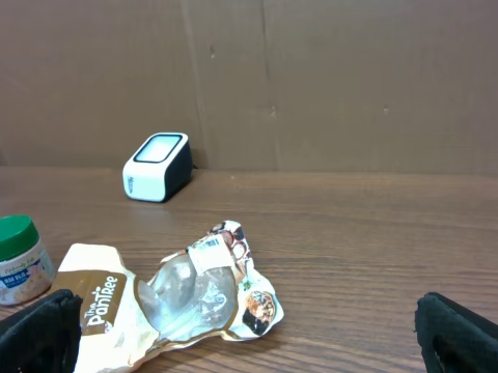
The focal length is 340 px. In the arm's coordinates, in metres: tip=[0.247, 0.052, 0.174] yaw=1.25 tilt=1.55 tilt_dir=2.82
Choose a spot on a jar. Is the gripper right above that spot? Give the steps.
Jar: pixel (4, 249)
Spot straight below the gripper: below the image
Error right in the image ≈ -0.278 m
Error up in the image ≈ 0.215 m
Image right, in the arm's axes = (cos(yaw), sin(yaw)) = (cos(1.25), sin(1.25)) = (0.315, 0.949)
Image up, in the arm's axes = (-sin(yaw), cos(yaw)) = (-0.949, 0.315)
Move = error right * image right + error up * image up = -0.278 * (0.315, 0.949) + 0.215 * (-0.949, 0.315) = (-0.292, -0.196) m
Goal = tip + move = (0.247, 0.052) + (-0.292, -0.196) = (-0.045, -0.144) m
Distance to move = sqrt((-0.292)^2 + (-0.196)^2) = 0.352 m
Lined up (within 0.02 m)? 0.352 >= 0.02, so no
